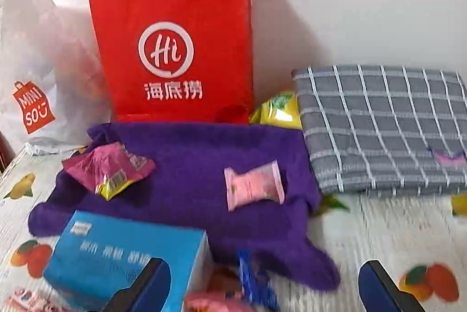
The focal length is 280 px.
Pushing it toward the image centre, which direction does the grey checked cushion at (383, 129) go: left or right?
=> Left.
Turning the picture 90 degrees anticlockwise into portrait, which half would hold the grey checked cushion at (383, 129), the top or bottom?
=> Top.
